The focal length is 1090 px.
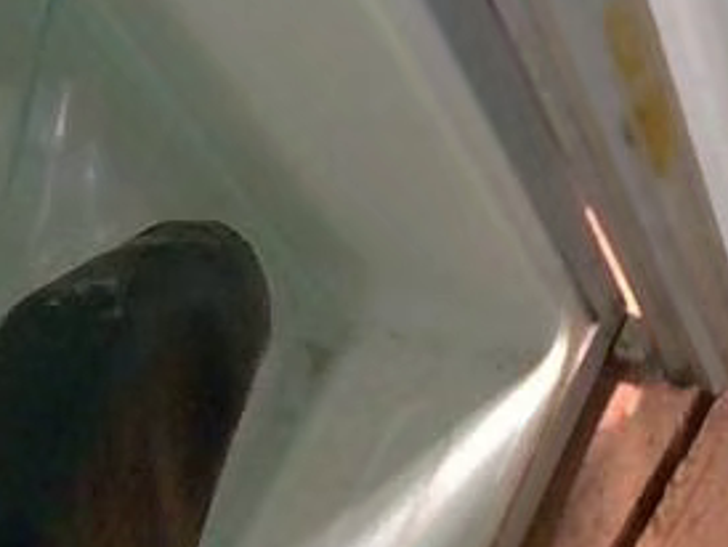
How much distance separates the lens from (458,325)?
384mm

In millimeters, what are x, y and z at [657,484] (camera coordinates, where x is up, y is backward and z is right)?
(-77, -382, 106)

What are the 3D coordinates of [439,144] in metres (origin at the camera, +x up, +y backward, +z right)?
(0.037, -0.306, 0.022)

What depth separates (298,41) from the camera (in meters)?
0.291

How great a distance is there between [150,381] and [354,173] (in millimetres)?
271

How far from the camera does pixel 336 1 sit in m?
0.265

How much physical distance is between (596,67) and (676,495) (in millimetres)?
188

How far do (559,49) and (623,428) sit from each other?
0.617ft

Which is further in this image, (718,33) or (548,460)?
(548,460)

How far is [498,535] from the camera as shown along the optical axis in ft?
1.140

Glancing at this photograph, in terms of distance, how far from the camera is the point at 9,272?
32.4 cm

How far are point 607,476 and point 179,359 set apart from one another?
13.06 inches

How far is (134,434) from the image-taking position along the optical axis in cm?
7.4

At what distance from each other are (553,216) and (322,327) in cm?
12.3

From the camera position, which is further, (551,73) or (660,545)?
(660,545)

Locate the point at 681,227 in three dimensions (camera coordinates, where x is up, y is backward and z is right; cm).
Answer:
(1.3, -30.5, 9.3)

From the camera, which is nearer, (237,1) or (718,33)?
(718,33)

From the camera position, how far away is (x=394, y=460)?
377mm

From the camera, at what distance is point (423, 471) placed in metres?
0.369

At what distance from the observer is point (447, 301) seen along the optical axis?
15.07 inches

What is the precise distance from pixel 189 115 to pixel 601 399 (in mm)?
180
